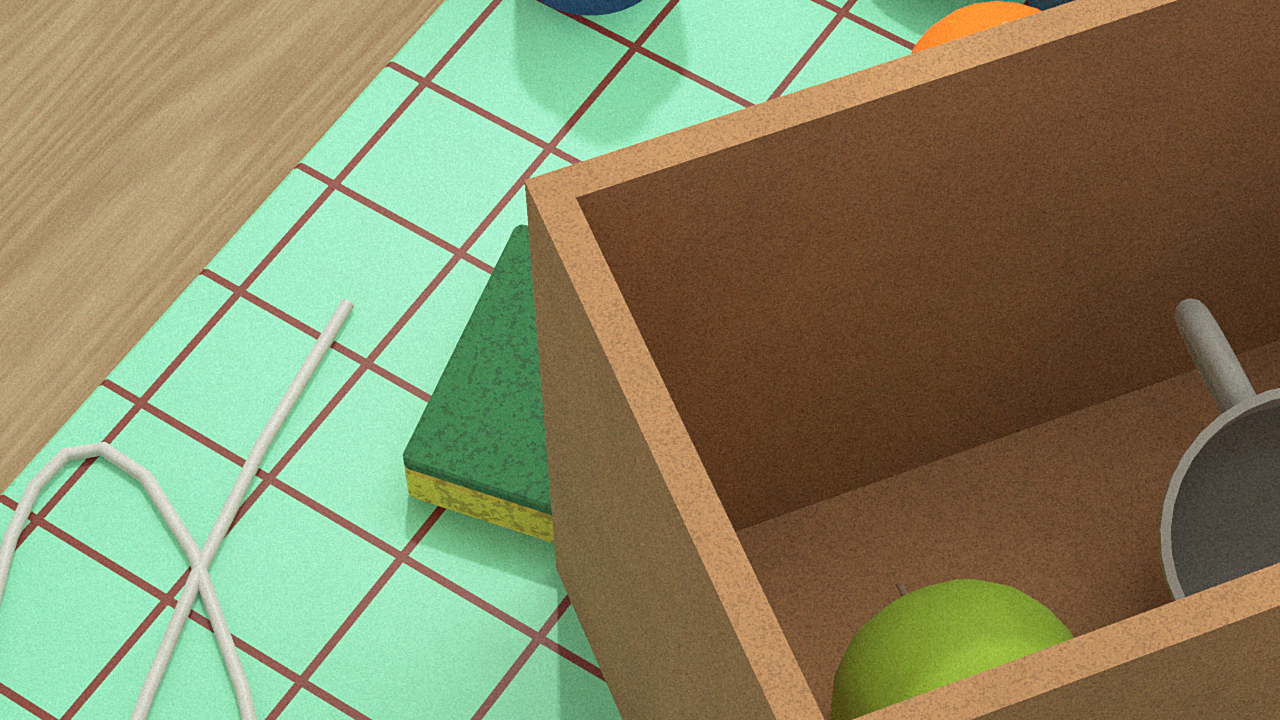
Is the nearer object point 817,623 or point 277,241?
point 817,623

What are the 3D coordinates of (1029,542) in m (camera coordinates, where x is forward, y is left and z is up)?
(1.080, -0.131, -0.062)

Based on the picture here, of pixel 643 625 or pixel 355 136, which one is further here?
pixel 355 136

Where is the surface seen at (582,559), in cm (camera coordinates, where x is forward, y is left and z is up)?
(102.1, 1.8, -6.4)

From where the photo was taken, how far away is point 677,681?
0.925 m

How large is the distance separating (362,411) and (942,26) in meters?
0.246

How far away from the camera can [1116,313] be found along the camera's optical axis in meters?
1.064

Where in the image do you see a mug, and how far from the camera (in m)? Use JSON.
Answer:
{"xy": [1222, 474], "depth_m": 1.027}

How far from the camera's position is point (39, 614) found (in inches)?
42.35

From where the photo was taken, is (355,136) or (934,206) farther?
(355,136)

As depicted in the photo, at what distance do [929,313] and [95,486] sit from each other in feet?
0.977

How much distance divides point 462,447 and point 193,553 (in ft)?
0.321

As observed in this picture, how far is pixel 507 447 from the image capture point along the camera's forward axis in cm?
107.8

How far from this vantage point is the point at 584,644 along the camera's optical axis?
106.6 cm

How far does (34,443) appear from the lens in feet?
6.276

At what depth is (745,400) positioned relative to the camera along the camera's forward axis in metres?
1.018

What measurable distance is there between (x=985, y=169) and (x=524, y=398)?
20.3 centimetres

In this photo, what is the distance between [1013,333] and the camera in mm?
1048
